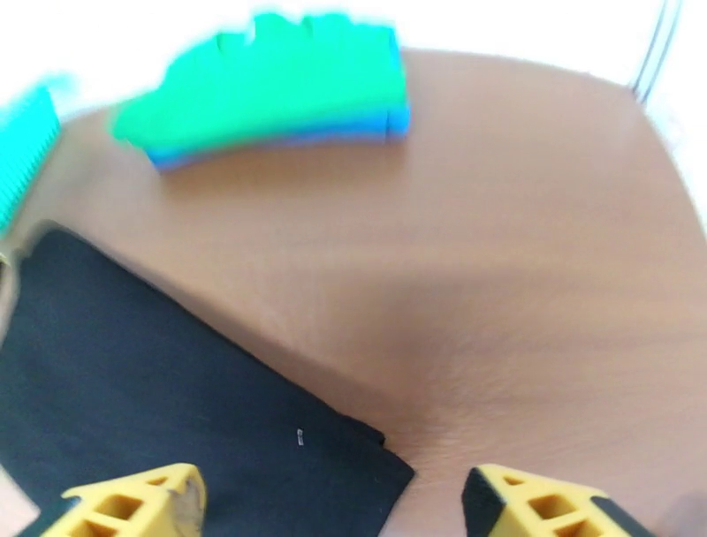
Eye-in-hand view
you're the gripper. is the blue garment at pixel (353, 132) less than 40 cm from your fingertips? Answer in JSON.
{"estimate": true}
